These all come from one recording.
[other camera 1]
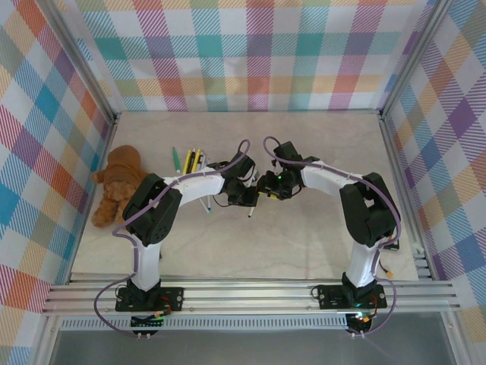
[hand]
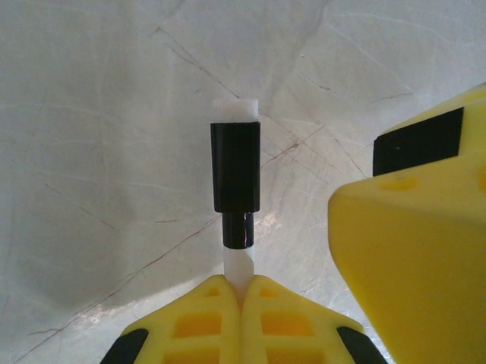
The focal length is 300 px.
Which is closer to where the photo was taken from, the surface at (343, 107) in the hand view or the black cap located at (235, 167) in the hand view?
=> The black cap located at (235, 167) in the hand view.
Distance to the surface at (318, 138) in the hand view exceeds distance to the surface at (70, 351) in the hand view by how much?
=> 0.021 meters.
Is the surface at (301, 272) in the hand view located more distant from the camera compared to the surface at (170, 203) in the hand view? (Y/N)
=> Y.
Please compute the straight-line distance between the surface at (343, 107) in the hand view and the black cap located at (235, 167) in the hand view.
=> 0.060 meters.
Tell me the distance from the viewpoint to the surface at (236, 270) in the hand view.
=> 0.086 meters.
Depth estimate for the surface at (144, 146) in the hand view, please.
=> 0.087 meters.
